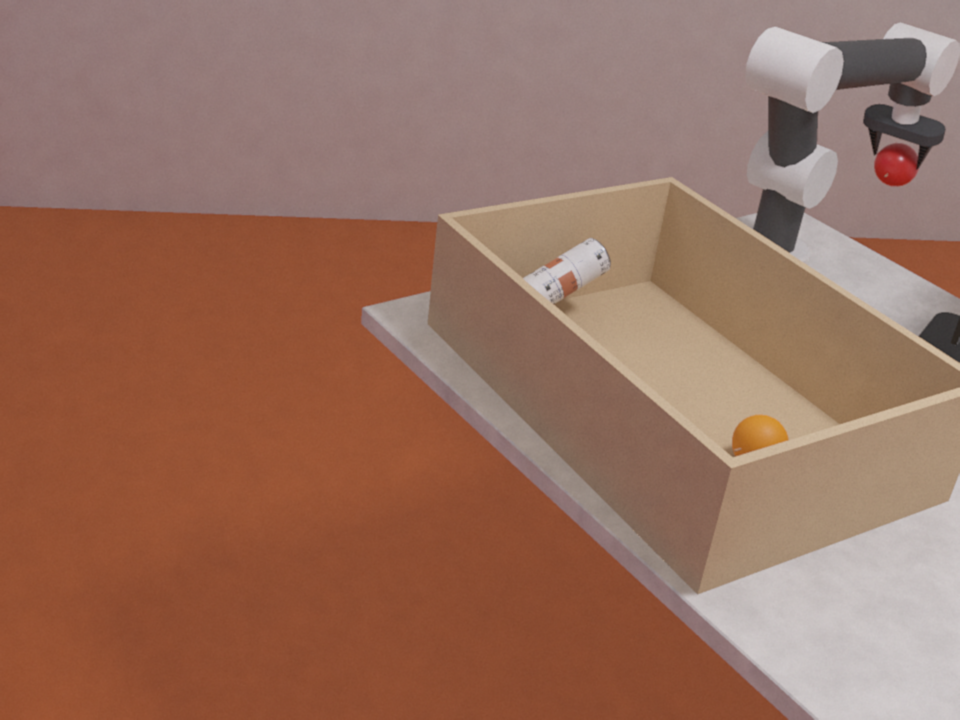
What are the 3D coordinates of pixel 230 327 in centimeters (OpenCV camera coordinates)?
(-68.7, -9.0, 345.8)

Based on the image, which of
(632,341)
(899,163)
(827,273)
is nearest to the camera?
(632,341)

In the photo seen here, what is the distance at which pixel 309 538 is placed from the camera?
9.036 ft

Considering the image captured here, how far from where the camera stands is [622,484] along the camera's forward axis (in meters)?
1.424

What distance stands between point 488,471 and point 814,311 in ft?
4.853

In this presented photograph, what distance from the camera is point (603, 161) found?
162.08 inches

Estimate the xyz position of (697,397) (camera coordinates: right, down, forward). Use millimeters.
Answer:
(289, 50, 1670)

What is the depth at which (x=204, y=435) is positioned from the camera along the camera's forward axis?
3.029m

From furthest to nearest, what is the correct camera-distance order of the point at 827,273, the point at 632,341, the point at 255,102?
the point at 255,102 > the point at 827,273 > the point at 632,341

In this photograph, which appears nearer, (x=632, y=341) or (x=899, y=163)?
(x=632, y=341)

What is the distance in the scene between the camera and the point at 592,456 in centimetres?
146.6

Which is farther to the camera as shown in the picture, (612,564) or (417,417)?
(417,417)

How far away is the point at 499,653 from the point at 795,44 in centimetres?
133.9

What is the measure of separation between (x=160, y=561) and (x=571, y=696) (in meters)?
0.903

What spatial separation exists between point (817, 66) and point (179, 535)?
1.676 meters

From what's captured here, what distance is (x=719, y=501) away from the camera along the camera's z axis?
1280mm

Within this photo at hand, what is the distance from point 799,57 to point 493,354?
619 millimetres

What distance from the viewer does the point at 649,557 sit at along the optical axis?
1.386 meters

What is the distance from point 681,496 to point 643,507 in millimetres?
74

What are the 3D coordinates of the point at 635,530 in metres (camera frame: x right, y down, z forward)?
(0.176, 0.193, 1.420)

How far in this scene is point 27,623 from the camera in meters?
2.454

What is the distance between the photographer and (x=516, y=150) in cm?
405.4
